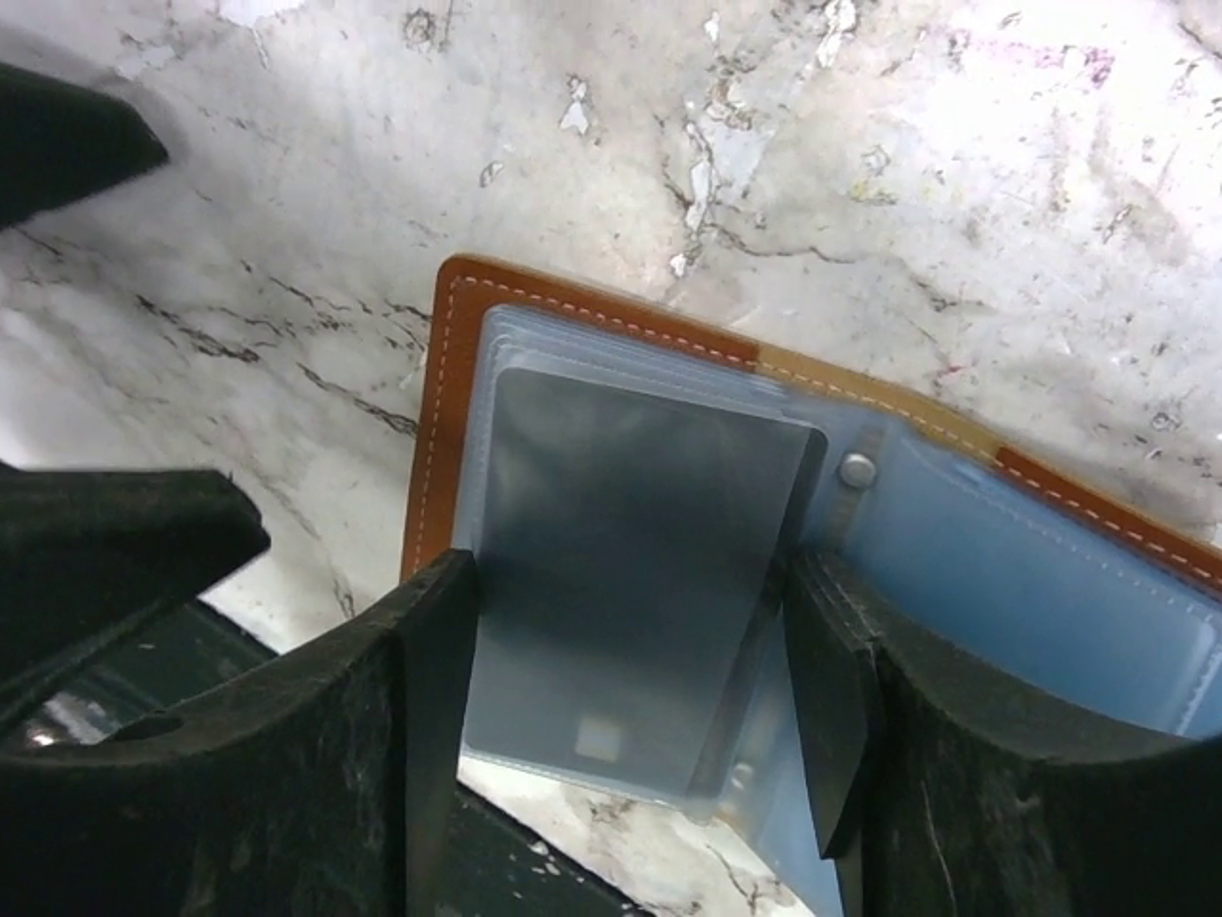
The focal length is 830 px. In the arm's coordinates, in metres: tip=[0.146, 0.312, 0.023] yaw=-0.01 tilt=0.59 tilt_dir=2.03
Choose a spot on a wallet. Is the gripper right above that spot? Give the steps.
Wallet: pixel (653, 453)
Spot straight below the gripper: (636, 566)
Gap right in the picture ≈ 0.005 m
Gap up in the picture ≈ 0.023 m
Picture right, in the arm's axes = (cos(yaw), sin(yaw)) = (cos(-0.01), sin(-0.01)) = (1.000, -0.010)
Picture up, in the arm's axes = (-sin(yaw), cos(yaw)) = (0.010, 1.000)
Move = gap right × picture right + gap up × picture up = 0.005 × (1.000, -0.010) + 0.023 × (0.010, 1.000) = (0.005, 0.023) m
Target = tip + move = (0.146, 0.312) + (0.005, 0.023) = (0.151, 0.335) m
Distance to move = √(0.005² + 0.023²) = 0.024 m
Lined up (within 0.02 m)? 0.024 ≥ 0.02, so no
